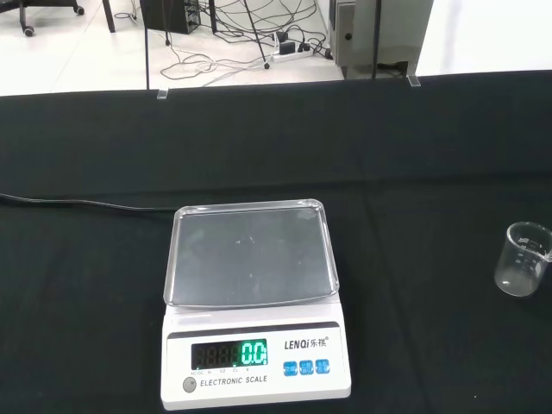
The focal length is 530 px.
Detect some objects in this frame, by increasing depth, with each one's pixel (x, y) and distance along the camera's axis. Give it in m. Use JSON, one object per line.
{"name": "white electronic scale", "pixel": [254, 315], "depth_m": 0.552}
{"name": "clear glass beaker", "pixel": [526, 254], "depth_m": 0.591}
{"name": "white power strip", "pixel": [276, 58], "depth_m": 2.829}
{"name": "black power adapter", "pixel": [285, 48], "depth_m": 2.863}

